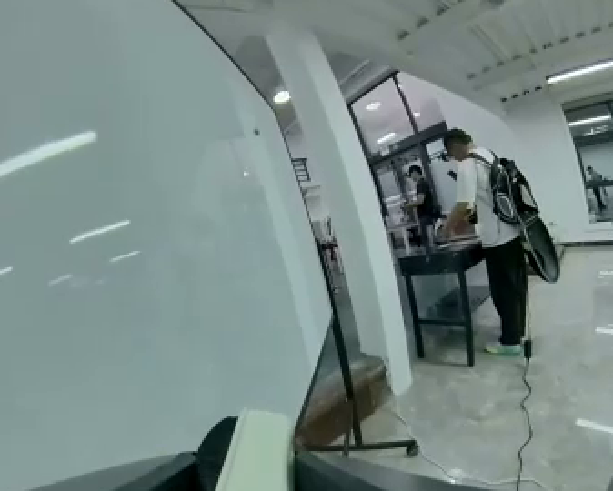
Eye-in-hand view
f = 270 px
Q: Compute the depth of the person at (493, 240) in camera coordinates. A rough figure will do.
A: 190 centimetres
Q: In this picture, how far from the camera is the spot at (188, 259)? A rough figure will do.
A: 28 centimetres
Q: How much distance separates the camera from the spot at (351, 184)? A rough figure will do.
A: 172 centimetres
Q: How far is the spot at (351, 184) from the person at (493, 240)? A rough figure will do.
A: 111 centimetres
Q: Calculate the distance from the spot at (51, 397) to the spot at (191, 390). A rough figure will do.
A: 14 centimetres
Q: Which sits closer to the camera, the spot at (51, 397) or the spot at (433, 137), in this frame?
A: the spot at (51, 397)
Q: From this vantage point, how far off is the spot at (191, 390)? A rough figure will do.
A: 21 centimetres
